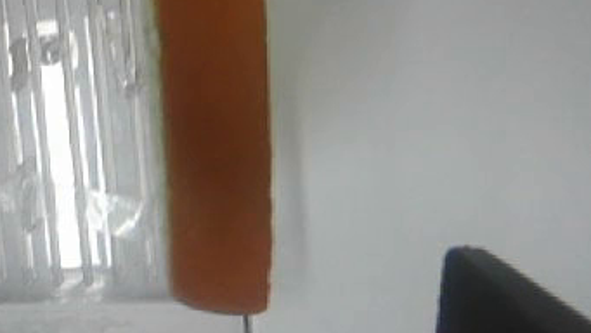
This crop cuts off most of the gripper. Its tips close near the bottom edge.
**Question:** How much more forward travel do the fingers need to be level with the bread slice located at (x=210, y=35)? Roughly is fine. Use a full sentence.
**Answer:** Along where the gripper points, the separation between its tips and the bread slice located at (x=210, y=35) is 5 centimetres.

